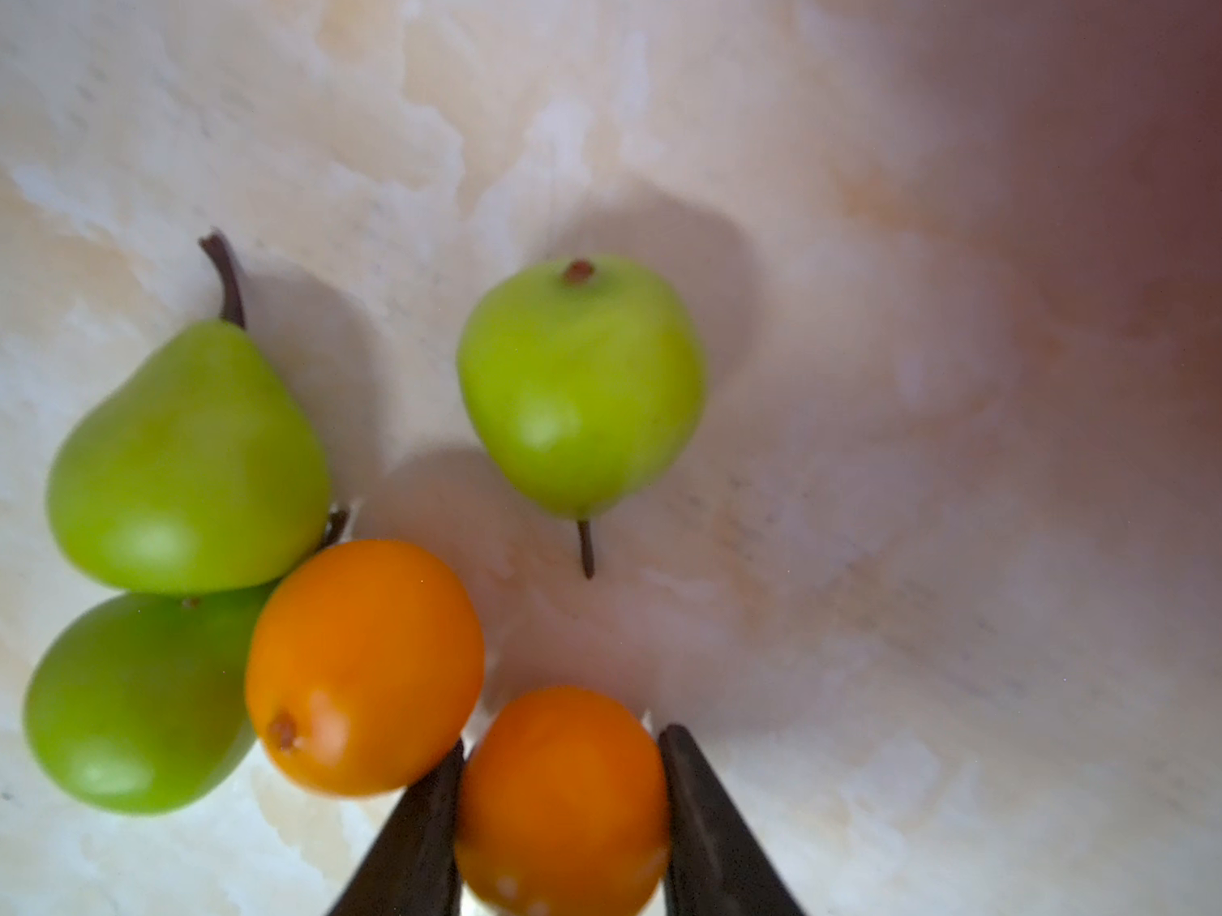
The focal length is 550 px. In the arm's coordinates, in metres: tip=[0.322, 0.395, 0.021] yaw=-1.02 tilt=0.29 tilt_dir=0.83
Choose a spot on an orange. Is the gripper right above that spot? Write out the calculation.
Orange: at (563, 814)
Spot straight below the gripper: (559, 760)
Offset right in the image ≈ 0.002 m
Offset up in the image ≈ 0.009 m (measured in the arm's xy plane; from this camera angle, the point appears below the landing spot)
Image right, in the arm's axes = (cos(yaw), sin(yaw)) = (cos(-1.02), sin(-1.02)) = (0.523, -0.852)
Image up, in the arm's axes = (-sin(yaw), cos(yaw)) = (0.852, 0.523)
Move = offset right × image right + offset up × image up = 0.002 × (0.523, -0.852) + 0.009 × (0.852, 0.523) = (0.009, 0.003) m
Goal = tip + move = (0.322, 0.395) + (0.009, 0.003) = (0.331, 0.398) m
Length of the move = √(0.009² + 0.003²) = 0.009 m
Lined up (within 0.02 m)? 0.009 < 0.02, so yes
